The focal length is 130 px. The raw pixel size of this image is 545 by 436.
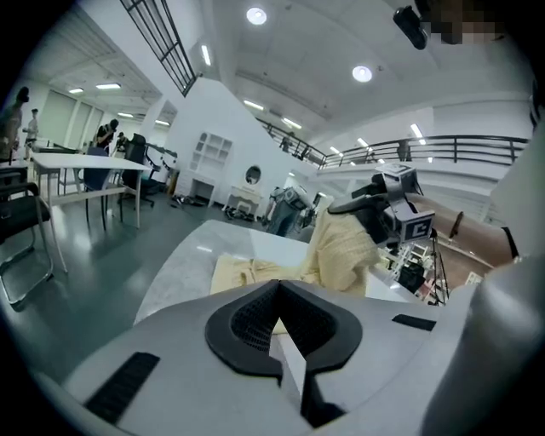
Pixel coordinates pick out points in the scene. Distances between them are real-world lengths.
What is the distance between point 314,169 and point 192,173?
5084mm

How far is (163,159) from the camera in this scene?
2.326 m

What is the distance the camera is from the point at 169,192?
2661 mm

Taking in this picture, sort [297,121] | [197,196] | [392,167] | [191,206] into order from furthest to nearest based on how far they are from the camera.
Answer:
[297,121] → [197,196] → [191,206] → [392,167]

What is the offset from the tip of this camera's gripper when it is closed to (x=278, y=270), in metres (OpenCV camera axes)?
(-0.003, 0.084, 0.204)

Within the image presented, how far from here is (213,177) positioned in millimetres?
3323

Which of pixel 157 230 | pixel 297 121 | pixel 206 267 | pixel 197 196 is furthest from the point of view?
pixel 297 121

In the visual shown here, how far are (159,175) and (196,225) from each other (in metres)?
1.946

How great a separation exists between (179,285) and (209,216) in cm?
269.0

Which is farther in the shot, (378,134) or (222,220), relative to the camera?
(378,134)

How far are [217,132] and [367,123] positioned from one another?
17.398 ft

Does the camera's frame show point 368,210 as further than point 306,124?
No

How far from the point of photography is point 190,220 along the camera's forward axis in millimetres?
2041

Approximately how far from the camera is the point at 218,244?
385mm

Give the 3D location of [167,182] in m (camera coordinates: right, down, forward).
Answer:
(-2.778, -0.865, 2.627)

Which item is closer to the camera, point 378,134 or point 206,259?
point 206,259

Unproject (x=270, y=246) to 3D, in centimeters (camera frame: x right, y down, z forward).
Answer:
(-2.8, 12.7, 53.9)

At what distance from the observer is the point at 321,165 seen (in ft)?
19.246

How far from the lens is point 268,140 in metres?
3.613

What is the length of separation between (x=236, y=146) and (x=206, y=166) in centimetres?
100.9

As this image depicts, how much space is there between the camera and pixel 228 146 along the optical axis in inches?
127.07

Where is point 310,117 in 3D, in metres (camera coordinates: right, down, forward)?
(1.792, -5.369, 5.796)

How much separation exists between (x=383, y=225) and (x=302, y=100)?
287.14 inches

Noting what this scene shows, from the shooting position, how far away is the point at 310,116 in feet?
18.779

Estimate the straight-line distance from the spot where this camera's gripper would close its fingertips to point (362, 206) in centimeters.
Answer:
19.6

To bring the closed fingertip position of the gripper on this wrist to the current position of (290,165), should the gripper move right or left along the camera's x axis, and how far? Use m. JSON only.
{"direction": "right", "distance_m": 0.448}

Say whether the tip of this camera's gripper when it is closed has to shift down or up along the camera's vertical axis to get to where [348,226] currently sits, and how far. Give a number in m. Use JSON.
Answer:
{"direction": "up", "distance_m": 0.034}
